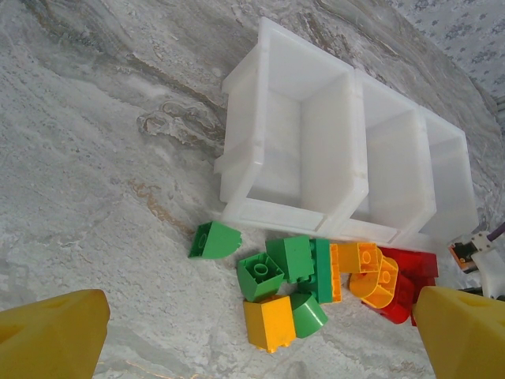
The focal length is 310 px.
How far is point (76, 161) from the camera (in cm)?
24.0
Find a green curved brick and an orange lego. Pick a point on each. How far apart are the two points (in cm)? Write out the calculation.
Green curved brick: pixel (216, 241), depth ≈ 25.6 cm
Orange lego: pixel (269, 317), depth ≈ 26.7 cm
Gap in the image plane ≈ 8.1 cm
Depth gap = 26.7 - 25.6 = 1.1 cm
Straight-line distance = sqrt(gap in the image plane^2 + depth gap^2) = sqrt(8.1^2 + 1.1^2) = 8.2 cm
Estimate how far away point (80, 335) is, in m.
0.081
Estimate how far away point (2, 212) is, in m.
0.209
